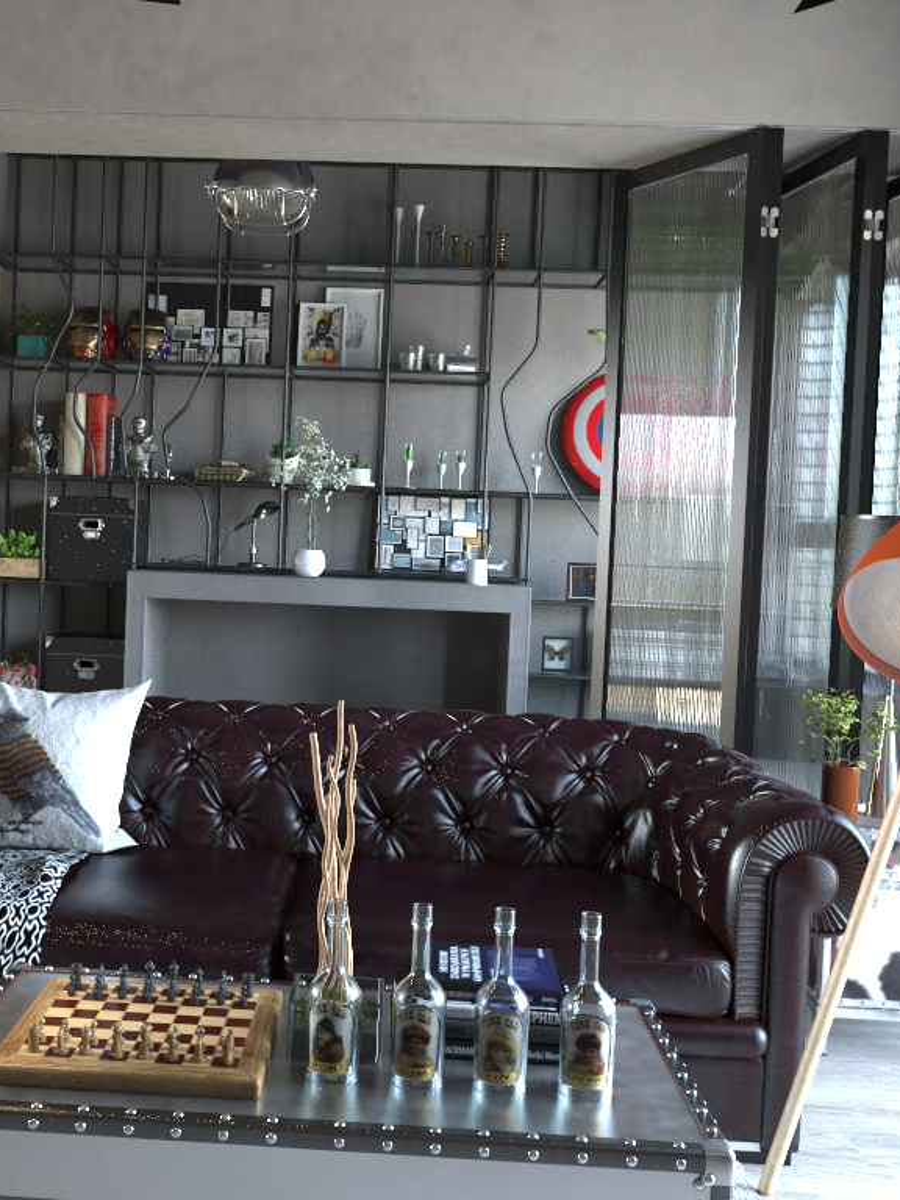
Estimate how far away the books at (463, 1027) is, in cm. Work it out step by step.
Endpoints: (446, 1022), (560, 1030)
Real size ~ 20.2 cm
Apparent size = sqrt((560 - 446)**2 + (1030 - 1022)**2) = 114 px
Focal length ~ 1390 px
Depth = focal length * real size / apparent size = 1390 * 20.2 / 114 = 246.3 cm
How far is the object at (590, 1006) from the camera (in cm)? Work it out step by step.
Endpoints: (590, 910), (587, 1101)
Real size ~ 30.2 cm
Apparent size = sqrt((590 - 587)**2 + (1101 - 910)**2) = 191 px
Depth = focal length * real size / apparent size = 1390 * 30.2 / 191 = 219.8 cm
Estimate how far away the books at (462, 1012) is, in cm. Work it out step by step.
Endpoints: (439, 984), (563, 987)
Real size ~ 21.8 cm
Apparent size = sqrt((563 - 439)**2 + (987 - 984)**2) = 124 px
Depth = focal length * real size / apparent size = 1390 * 21.8 / 124 = 244.4 cm
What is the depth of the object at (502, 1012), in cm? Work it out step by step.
Endpoints: (502, 905), (502, 1095)
Real size ~ 30.0 cm
Apparent size = 1095 - 905 = 190 px
Depth = focal length * real size / apparent size = 1390 * 30.0 / 190 = 219.5 cm
